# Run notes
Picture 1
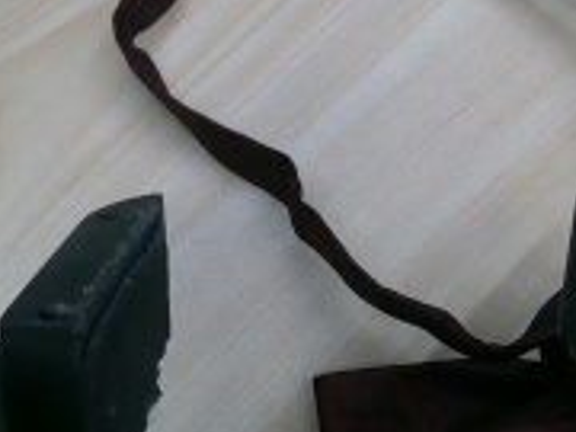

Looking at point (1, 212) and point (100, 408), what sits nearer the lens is point (100, 408).
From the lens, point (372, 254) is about 16 centimetres away.
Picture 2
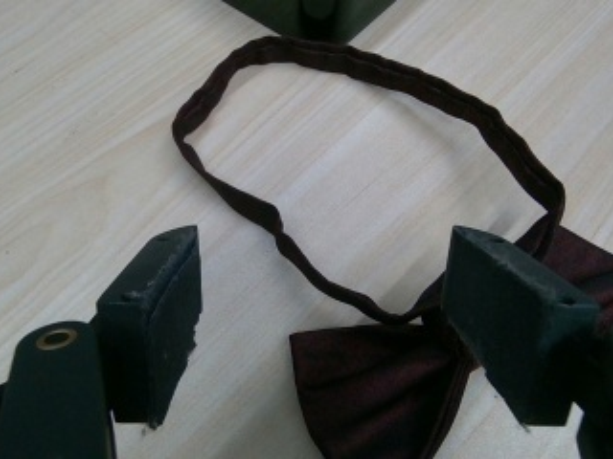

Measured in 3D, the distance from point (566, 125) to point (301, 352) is 15 centimetres.
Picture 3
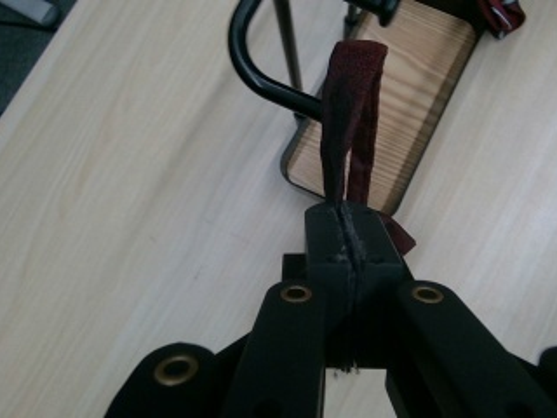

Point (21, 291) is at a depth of 35 centimetres.
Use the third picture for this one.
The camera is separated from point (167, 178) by 34 centimetres.
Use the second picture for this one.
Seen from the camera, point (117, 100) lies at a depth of 20 centimetres.
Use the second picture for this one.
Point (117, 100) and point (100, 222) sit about 7 centimetres from each other.
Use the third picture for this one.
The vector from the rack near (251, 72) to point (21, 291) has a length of 33 centimetres.
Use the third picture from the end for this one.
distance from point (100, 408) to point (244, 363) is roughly 8 centimetres
